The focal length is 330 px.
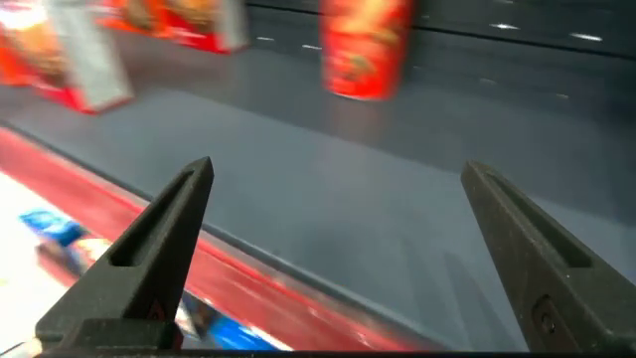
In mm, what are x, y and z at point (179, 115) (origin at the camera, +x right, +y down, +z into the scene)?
(-124, -56, 292)

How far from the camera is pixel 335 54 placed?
0.30 m

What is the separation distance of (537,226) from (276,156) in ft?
0.61

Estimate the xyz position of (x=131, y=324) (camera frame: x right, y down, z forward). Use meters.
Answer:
(-0.035, 0.027, 0.060)

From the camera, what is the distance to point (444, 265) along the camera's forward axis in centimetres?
18.2

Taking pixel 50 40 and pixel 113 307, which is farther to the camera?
pixel 50 40

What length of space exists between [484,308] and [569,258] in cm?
9.9

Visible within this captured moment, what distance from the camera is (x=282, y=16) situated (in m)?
0.40

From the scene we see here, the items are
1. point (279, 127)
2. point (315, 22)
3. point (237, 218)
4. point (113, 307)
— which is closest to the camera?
point (113, 307)

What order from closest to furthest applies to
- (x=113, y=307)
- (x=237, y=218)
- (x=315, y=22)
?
(x=113, y=307), (x=237, y=218), (x=315, y=22)

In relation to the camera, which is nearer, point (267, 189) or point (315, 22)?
point (267, 189)

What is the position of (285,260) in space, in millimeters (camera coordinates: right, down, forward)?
(-18, 47, 187)

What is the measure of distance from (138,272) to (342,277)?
0.12 m

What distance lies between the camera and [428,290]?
0.17 m

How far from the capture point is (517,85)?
1.047ft

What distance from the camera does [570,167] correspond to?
0.789ft

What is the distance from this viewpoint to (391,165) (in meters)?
0.24

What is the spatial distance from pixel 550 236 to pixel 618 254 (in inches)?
6.14

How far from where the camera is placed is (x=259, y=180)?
0.756ft

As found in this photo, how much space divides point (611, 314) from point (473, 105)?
264 mm

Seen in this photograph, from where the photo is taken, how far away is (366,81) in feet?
1.01

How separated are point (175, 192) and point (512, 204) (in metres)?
0.10

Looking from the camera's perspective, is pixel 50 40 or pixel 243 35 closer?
pixel 50 40
